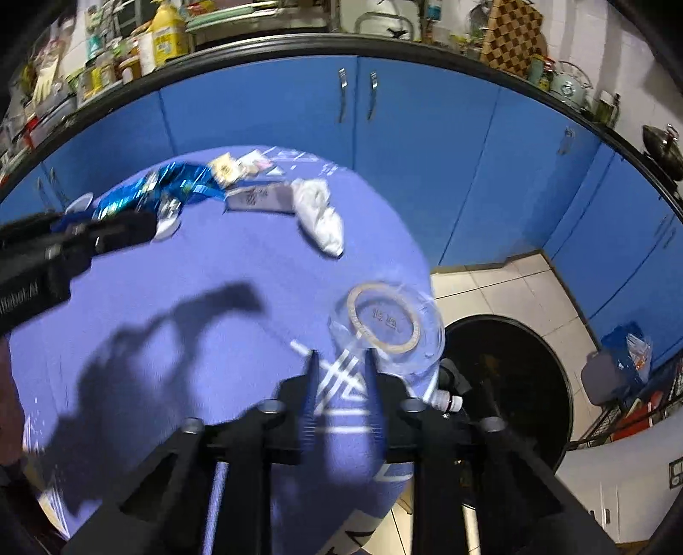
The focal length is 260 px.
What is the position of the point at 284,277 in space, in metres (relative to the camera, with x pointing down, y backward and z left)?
(-0.010, -0.204, 0.045)

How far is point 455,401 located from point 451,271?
2.272 feet

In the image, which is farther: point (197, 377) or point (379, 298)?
point (379, 298)

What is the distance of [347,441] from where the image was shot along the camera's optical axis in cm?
13.3

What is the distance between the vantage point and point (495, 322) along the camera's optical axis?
0.263m

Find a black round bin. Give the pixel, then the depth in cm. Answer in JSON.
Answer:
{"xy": [512, 384], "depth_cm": 29.7}

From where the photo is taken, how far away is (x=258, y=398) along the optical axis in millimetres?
147

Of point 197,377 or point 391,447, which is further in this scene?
point 197,377

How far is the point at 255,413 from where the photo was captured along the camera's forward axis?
0.245 feet

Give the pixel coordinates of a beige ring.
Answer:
[386,327]

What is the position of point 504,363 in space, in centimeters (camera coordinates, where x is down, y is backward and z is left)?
(10.2, -30.2, -22.5)

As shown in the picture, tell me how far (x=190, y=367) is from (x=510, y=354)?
35.5 cm

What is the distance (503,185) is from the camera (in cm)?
66.1

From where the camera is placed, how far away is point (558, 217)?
2.856ft

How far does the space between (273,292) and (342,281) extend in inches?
2.12

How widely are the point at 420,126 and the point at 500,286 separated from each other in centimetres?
76.8

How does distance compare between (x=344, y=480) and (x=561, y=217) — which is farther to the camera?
(x=561, y=217)

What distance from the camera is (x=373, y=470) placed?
123 millimetres

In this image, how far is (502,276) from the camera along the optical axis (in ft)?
3.252

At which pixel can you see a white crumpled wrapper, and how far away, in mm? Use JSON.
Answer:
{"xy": [320, 216], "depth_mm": 212}
